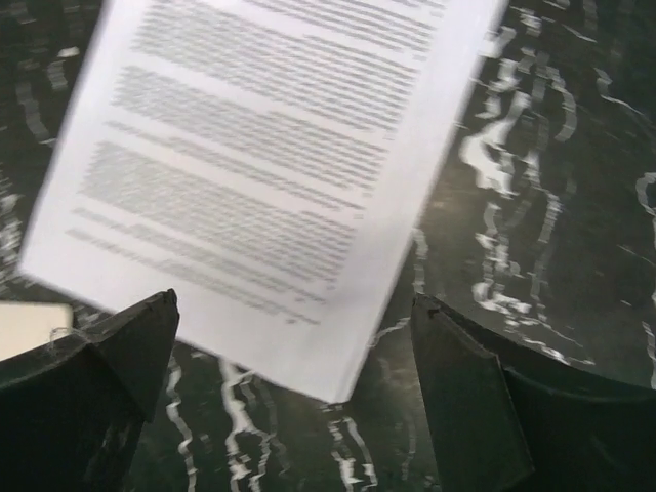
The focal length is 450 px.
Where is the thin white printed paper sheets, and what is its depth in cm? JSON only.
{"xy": [257, 154], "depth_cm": 25.8}
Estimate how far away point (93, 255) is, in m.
0.267
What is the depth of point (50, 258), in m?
0.269
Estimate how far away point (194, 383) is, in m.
0.266
